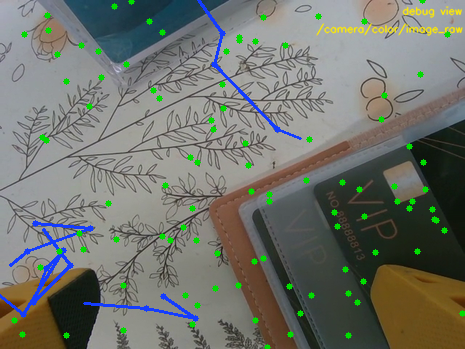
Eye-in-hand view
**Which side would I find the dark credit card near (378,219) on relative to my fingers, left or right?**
right

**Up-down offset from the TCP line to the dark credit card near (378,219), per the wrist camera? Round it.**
2 centimetres up

